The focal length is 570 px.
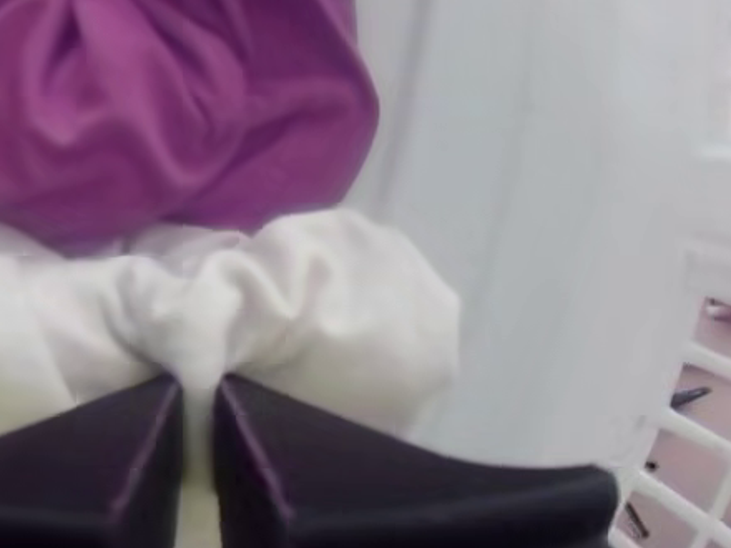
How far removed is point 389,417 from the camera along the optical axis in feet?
0.374

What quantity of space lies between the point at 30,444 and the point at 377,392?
0.225 feet

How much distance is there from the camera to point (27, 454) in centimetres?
5.4

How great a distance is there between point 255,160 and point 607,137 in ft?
0.324

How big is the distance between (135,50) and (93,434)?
7.5 centimetres

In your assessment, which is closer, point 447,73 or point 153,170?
point 153,170

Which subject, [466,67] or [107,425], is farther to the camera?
[466,67]

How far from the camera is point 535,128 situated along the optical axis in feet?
0.467

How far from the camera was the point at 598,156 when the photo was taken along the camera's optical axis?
149mm

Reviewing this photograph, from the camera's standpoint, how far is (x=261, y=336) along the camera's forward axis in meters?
0.101

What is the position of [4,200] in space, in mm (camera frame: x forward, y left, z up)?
(93, 68, 14)

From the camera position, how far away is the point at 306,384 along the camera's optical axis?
10.8 centimetres

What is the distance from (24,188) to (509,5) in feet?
0.407

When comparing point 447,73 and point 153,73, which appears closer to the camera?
point 153,73

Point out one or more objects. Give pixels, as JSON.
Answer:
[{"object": "crumpled magenta cloth", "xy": [85, 25]}, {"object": "bunched white cloth", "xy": [336, 293]}]

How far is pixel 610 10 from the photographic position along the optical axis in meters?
0.143

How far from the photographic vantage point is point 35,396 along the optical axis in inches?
3.35

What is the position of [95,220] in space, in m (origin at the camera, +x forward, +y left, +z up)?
(0.102, 0.052, 0.010)
